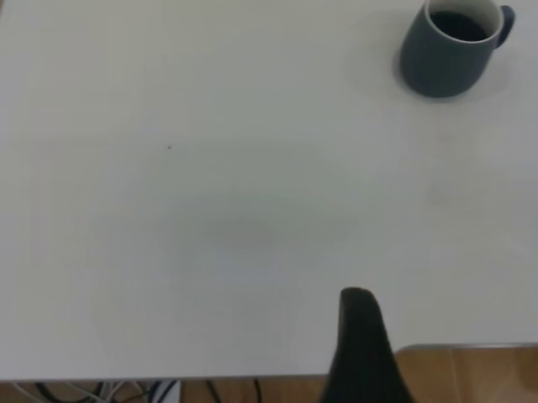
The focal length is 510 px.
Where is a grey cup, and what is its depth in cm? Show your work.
Pixel: (441, 63)
Edges: (412, 22), (487, 63)
Span in pixels = √((487 - 412)² + (63 - 22)²) = 85 px
Physical span ≈ 8.9 cm
Distance from the camera = focal length · physical span / span in pixels = 510 · 8.9 / 85 = 53.4 cm
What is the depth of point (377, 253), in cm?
51.4
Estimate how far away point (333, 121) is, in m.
0.581
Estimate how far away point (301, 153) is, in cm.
56.2
